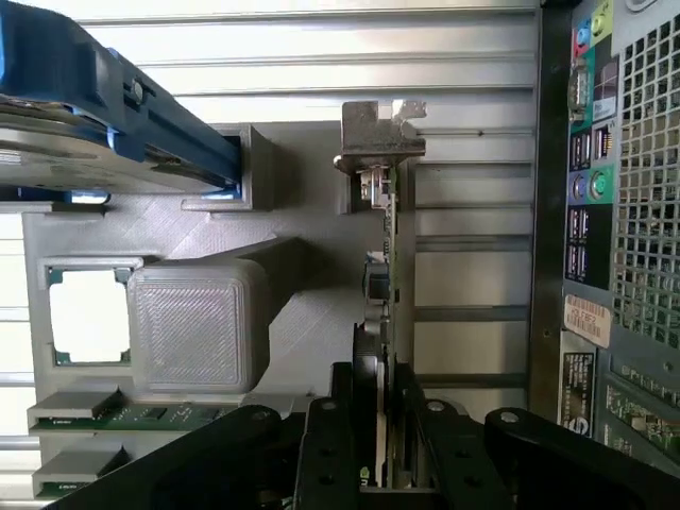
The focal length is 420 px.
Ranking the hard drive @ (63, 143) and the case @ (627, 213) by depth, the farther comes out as the case.
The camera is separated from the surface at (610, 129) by 17.3 centimeters.
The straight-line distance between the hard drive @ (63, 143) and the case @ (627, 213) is 19.2 centimeters.
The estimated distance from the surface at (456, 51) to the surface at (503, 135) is 5.1 centimeters.
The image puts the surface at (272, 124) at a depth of 22.3 centimeters.
